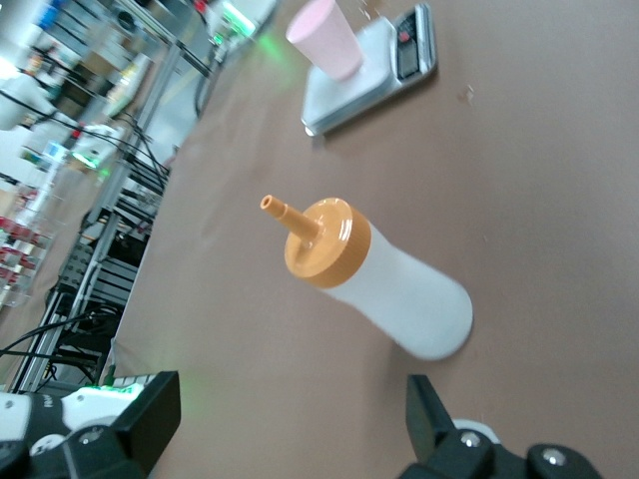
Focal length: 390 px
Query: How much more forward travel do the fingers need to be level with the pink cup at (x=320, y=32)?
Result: 33.9 cm
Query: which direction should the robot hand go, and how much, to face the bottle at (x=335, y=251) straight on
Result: Right: 1.9 cm, up: 4.8 cm
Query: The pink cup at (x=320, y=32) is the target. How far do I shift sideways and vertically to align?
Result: Right: 1.3 cm, up: 27.7 cm
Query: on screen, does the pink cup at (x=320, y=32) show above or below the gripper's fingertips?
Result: Above
